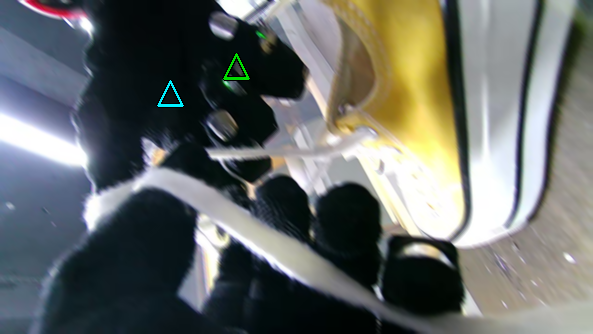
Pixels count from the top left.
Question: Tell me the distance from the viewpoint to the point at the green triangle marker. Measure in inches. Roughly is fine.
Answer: Around 5 in

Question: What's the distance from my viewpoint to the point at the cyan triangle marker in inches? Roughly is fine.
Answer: Around 5 in

